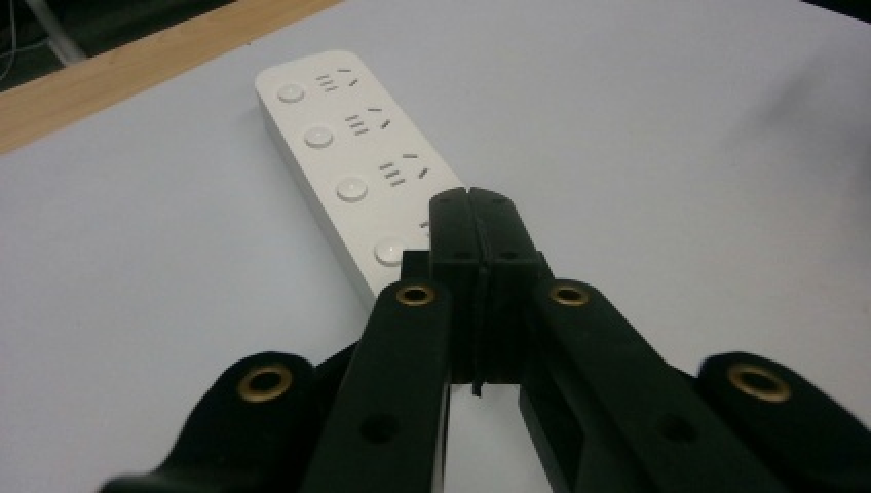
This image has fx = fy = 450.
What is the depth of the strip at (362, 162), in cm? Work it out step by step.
Physical size ≈ 7.0 cm
Opposite edges: (306, 193), (418, 132)
Size in pixels = √((418 − 306)² + (193 − 132)²) = 128 px
Distance = focal length × physical size / size in pixels = 450 × 7.0 / 128 = 24.6 cm
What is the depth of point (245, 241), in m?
0.241
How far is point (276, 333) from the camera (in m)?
0.213
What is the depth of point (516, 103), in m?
0.315
